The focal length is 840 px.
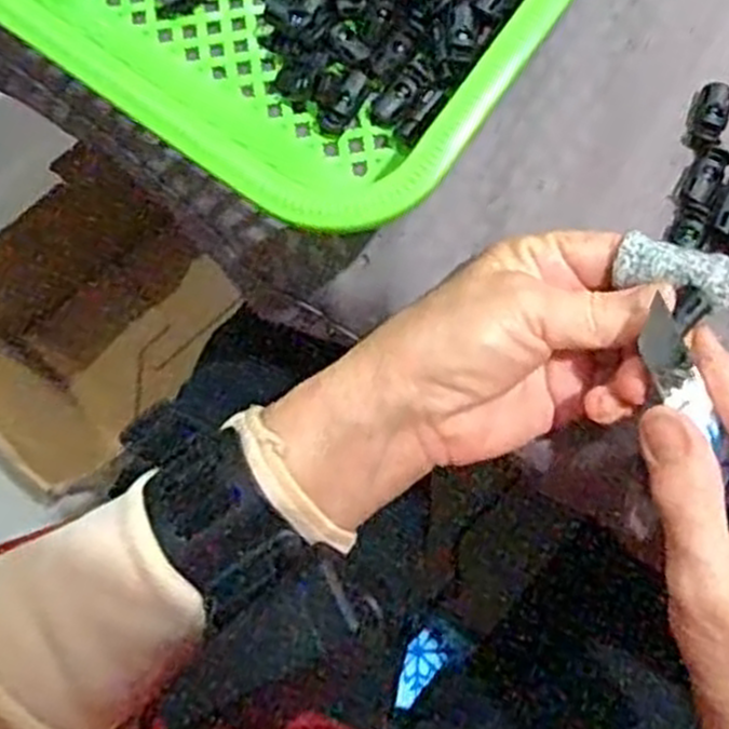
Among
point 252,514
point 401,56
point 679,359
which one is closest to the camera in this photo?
point 679,359

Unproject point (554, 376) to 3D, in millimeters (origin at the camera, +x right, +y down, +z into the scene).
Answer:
(71, 3, 310)

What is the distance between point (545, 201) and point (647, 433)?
111 millimetres

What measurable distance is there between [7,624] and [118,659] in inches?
1.37

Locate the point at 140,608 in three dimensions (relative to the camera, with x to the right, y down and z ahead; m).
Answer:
(-0.069, 0.074, 0.296)

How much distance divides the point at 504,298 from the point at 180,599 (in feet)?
0.47

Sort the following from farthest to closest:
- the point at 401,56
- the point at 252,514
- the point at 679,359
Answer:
the point at 401,56 > the point at 252,514 > the point at 679,359

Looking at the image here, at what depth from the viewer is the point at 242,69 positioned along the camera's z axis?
1.164ft

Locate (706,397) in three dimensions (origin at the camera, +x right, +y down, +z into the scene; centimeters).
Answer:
(11.5, 1.0, 27.7)

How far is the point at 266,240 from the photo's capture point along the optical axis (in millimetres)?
354

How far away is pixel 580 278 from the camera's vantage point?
0.990 ft

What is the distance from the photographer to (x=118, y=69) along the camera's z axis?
0.963 ft

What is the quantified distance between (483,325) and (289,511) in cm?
8.7

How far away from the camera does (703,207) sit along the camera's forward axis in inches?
12.88

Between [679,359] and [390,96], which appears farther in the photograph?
[390,96]

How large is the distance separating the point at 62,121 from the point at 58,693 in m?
0.24

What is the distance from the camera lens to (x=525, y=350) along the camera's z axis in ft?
0.93

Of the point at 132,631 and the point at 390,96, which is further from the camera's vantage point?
the point at 390,96

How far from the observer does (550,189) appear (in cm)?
33.9

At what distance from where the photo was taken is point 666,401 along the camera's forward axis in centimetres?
27.7

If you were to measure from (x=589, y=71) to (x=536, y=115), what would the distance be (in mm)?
32

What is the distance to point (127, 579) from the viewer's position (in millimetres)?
296

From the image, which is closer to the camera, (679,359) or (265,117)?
(679,359)
